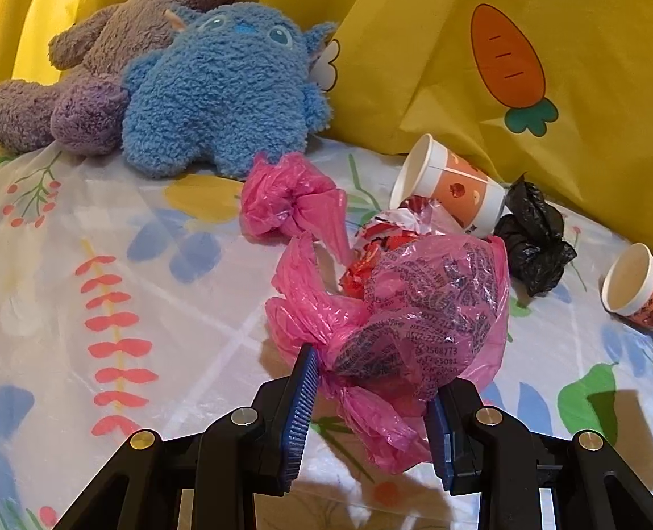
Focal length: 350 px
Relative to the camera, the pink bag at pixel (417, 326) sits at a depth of 83 millimeters.
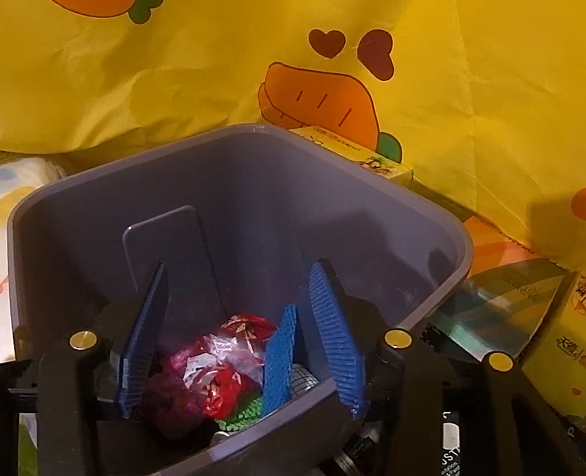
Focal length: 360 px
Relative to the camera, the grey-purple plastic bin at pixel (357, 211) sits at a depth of 262 millimeters.
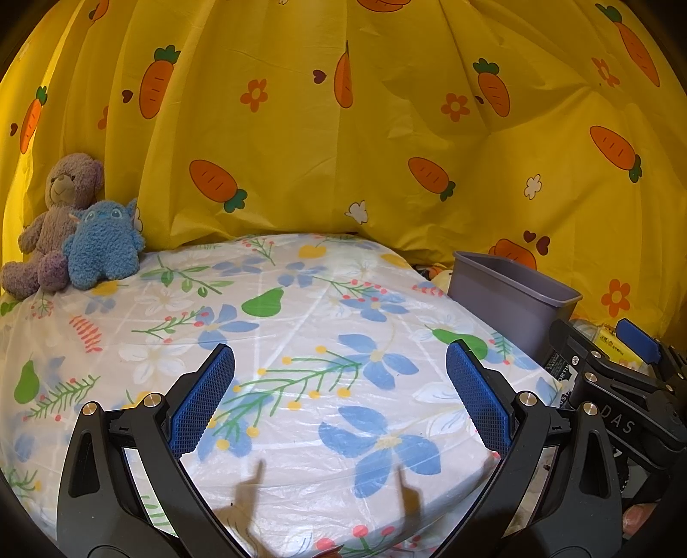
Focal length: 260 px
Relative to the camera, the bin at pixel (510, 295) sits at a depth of 331 millimeters.
